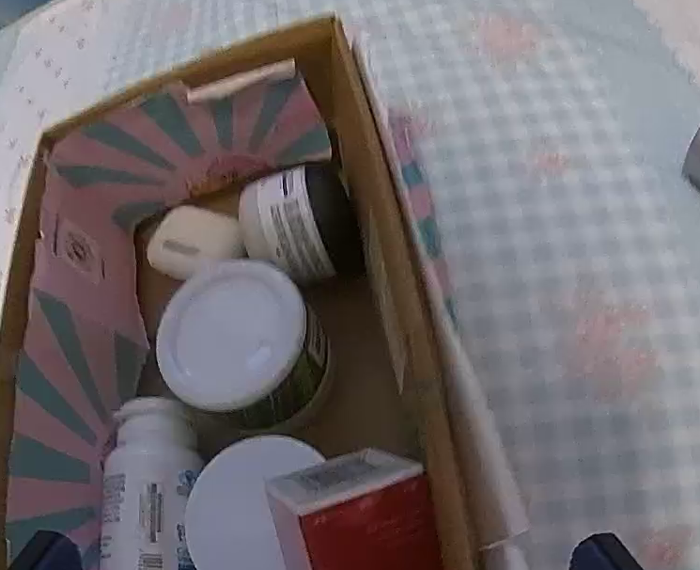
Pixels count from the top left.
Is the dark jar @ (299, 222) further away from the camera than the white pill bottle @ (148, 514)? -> yes
